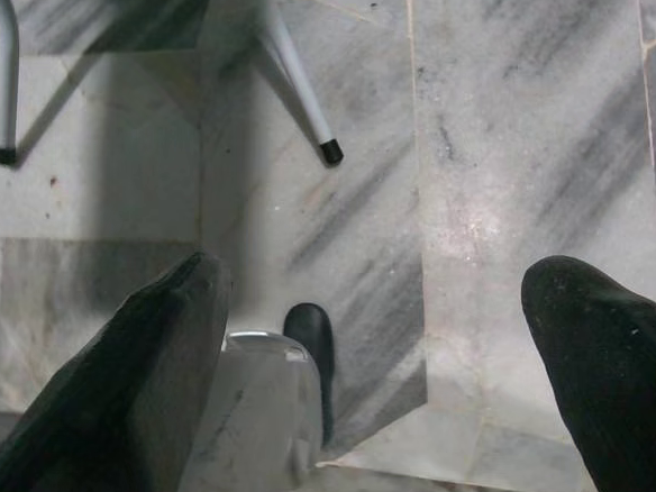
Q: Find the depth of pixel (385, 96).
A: 65.0 centimeters.
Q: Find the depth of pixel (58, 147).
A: 69.7 centimeters.
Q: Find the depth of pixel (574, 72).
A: 63.3 centimeters.
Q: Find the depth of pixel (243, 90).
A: 67.1 centimeters.
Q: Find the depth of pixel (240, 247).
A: 65.5 centimeters.
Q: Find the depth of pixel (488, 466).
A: 60.8 centimeters.
